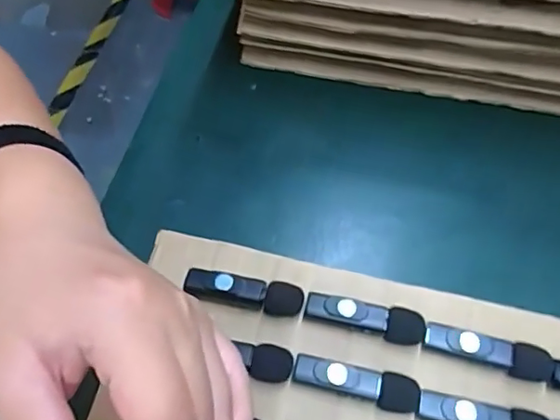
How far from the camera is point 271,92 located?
395mm

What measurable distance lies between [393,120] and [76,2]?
1232 mm

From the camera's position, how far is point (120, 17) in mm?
1418

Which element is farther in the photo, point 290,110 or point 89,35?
point 89,35

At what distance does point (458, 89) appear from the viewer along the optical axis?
0.38 m

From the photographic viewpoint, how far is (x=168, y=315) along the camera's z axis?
0.594 feet

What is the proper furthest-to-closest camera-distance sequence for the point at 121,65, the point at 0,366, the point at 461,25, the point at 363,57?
the point at 121,65 > the point at 363,57 > the point at 461,25 > the point at 0,366

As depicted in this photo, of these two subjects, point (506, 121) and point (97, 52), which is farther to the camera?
point (97, 52)

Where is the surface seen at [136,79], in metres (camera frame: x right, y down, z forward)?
(-0.331, -0.300, 1.260)

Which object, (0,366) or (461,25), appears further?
(461,25)

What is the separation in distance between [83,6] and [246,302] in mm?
1278

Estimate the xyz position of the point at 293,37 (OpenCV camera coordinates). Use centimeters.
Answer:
(0.9, -11.7, 37.2)

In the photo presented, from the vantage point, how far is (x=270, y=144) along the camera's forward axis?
37.1 cm

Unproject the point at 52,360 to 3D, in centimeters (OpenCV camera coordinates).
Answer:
(-7.5, 5.0, 18.1)

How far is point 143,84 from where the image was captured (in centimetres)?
124.6

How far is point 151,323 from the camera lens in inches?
6.87

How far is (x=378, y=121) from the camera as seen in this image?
1.255ft

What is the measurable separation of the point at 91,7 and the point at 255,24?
1.17 meters

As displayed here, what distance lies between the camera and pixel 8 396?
17.8cm

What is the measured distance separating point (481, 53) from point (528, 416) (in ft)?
0.71

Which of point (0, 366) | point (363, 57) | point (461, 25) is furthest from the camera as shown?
point (363, 57)

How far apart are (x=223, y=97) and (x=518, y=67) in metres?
0.20

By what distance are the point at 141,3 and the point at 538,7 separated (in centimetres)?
129.6
